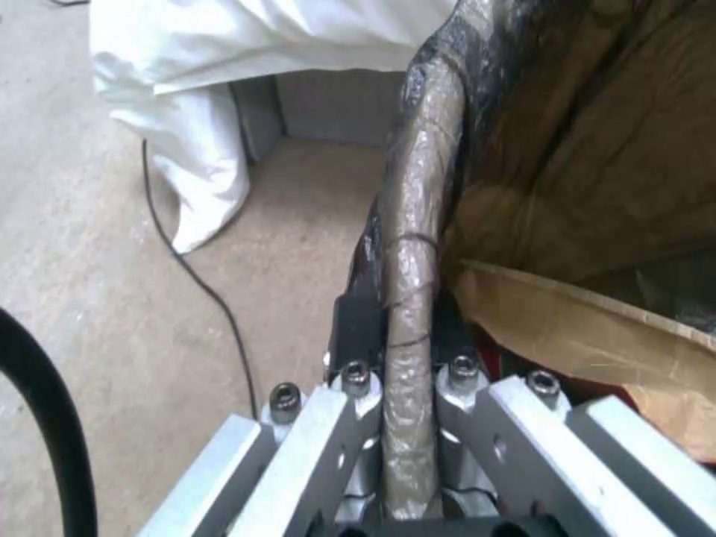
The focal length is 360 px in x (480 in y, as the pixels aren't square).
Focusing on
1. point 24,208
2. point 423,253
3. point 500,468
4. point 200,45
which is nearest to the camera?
point 500,468

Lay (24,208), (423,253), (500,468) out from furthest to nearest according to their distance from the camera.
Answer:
(24,208), (423,253), (500,468)

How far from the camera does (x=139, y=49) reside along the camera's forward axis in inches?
18.97

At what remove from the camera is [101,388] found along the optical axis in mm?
506

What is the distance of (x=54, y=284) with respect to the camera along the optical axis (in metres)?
0.592

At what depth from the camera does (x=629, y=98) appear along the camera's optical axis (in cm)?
16.9

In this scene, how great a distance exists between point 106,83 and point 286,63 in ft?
0.949

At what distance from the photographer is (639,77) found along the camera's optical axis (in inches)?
6.46

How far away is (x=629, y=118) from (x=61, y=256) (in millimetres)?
776

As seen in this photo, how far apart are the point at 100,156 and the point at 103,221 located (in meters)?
0.147

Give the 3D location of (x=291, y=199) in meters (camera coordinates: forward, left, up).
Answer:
(0.664, 0.117, 0.096)

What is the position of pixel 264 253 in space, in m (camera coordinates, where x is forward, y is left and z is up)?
(0.611, 0.154, 0.020)

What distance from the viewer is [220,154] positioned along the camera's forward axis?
564 mm

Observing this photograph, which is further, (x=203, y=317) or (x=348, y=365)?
(x=203, y=317)

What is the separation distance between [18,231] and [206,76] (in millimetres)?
462

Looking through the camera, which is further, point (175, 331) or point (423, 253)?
point (175, 331)

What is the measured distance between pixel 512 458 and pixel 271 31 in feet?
1.502

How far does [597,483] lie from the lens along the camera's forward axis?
6.4 cm

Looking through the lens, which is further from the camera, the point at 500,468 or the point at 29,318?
the point at 29,318

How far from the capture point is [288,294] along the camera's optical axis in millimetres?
575

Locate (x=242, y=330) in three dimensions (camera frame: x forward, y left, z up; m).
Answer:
(0.544, 0.171, -0.067)

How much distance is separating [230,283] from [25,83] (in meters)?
0.735

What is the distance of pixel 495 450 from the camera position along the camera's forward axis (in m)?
0.084
